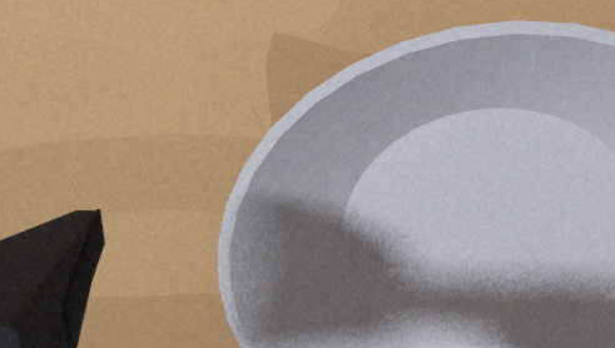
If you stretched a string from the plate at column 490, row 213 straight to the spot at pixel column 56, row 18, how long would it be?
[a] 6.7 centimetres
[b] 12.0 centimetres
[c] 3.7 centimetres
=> b
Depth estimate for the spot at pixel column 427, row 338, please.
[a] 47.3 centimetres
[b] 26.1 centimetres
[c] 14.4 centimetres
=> b
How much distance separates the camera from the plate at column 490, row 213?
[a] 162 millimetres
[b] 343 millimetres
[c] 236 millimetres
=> c
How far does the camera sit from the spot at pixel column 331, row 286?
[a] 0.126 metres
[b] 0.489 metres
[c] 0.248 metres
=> c
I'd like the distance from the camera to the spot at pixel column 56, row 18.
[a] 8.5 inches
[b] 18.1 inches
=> a
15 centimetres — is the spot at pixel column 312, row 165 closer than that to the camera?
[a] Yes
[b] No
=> b
